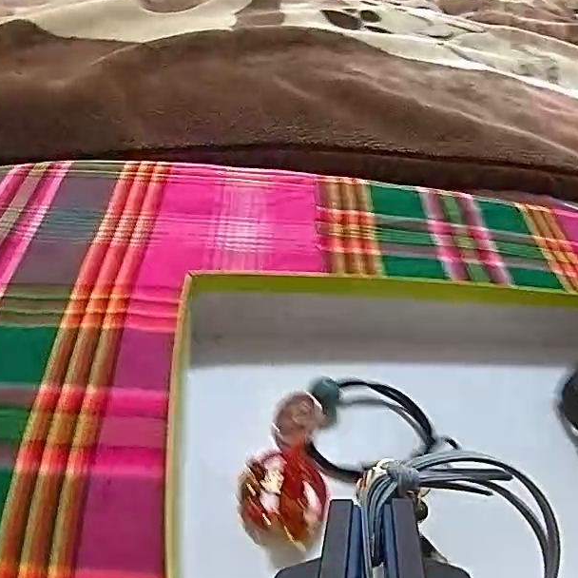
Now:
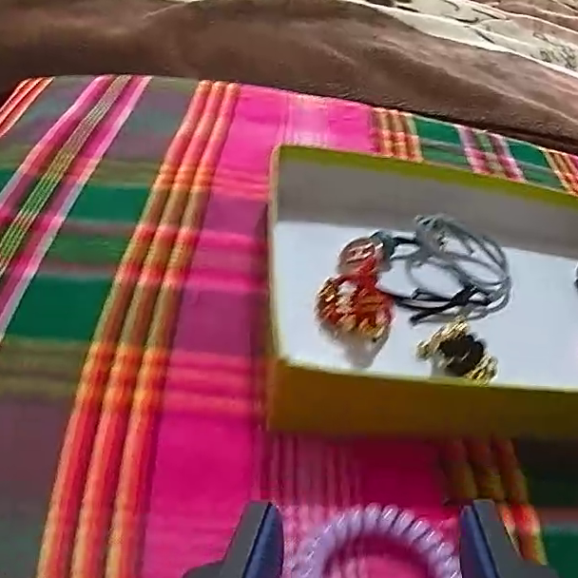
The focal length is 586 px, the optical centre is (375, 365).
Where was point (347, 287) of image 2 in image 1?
[274, 468]
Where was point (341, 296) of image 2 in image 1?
[266, 484]
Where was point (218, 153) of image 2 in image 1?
[136, 268]
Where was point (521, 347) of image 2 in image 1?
[486, 513]
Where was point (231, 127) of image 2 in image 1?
[155, 227]
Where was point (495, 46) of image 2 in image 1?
[471, 63]
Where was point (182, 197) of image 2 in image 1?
[91, 337]
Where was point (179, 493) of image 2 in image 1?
out of view
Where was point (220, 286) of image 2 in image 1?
[129, 471]
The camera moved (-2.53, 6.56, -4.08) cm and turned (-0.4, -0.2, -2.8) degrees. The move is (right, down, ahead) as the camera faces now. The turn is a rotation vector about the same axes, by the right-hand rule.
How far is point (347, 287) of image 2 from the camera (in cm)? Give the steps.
Same point in image 1: (274, 468)
Lens distortion: small
Without the rotation = (274, 468) rotated by (0.4, 0.2, 2.8) degrees = (271, 459)
Parallax in y = 459 − 287 = 172 px
Pixels from centre = 459 − 365 = 94 px
Depth = (focal length × move down − pixels from centre × move ahead) / parallax = (586 × 6.56 − 94 × (-4.08)) / 172 = (3844.16 − (-383.52)) / 172 = 4227.68 / 172 = 24.6 cm
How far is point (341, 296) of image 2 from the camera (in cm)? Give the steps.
Same point in image 1: (266, 484)
Lens distortion: small
Without the rotation = (266, 484) rotated by (0.4, 0.2, 2.8) degrees = (263, 474)
Parallax in y = 474 − 296 = 178 px
Pixels from centre = 474 − 365 = 109 px
Depth = (focal length × move down − pixels from centre × move ahead) / parallax = (586 × 6.56 − 109 × (-4.08)) / 178 = (3844.16 − (-444.72)) / 178 = 4288.88 / 178 = 24.1 cm
